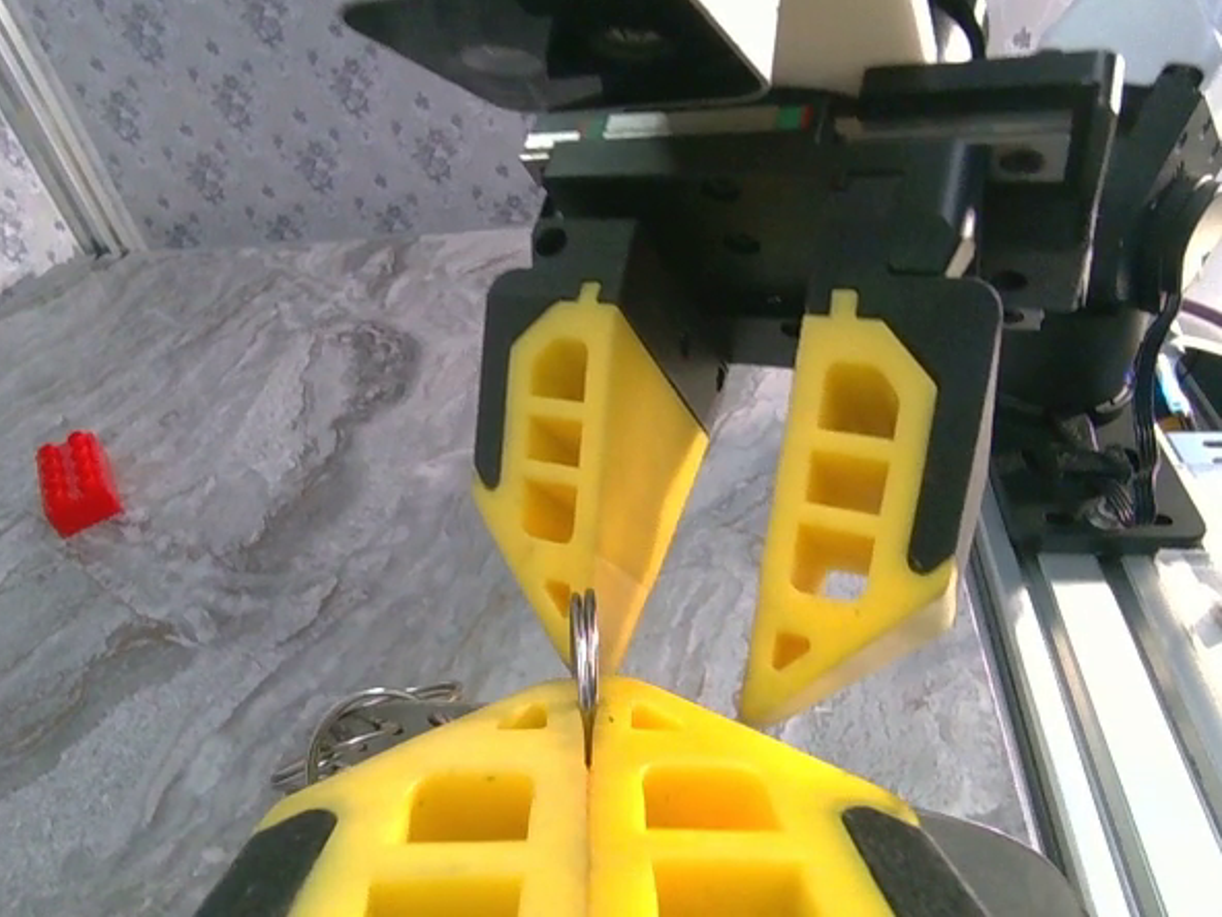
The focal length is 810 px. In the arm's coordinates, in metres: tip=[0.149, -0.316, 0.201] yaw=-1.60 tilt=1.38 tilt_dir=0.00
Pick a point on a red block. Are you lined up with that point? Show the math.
Red block: at (77, 484)
Going straight down, the gripper lands: below the image
Error right in the image ≈ -0.297 m
Error up in the image ≈ 0.269 m
Image right, in the arm's axes = (cos(yaw), sin(yaw)) = (cos(-1.60), sin(-1.60)) = (-0.029, -1.000)
Image up, in the arm's axes = (-sin(yaw), cos(yaw)) = (1.000, -0.029)
Move = error right × image right + error up × image up = -0.297 × (-0.029, -1.000) + 0.269 × (1.000, -0.029) = (0.278, 0.289) m
New position = tip + move = (0.149, -0.316) + (0.278, 0.289) = (0.427, -0.027) m
Distance to move = √(0.278² + 0.289²) = 0.401 m
Lined up (within 0.02 m)? 0.401 ≥ 0.02, so no
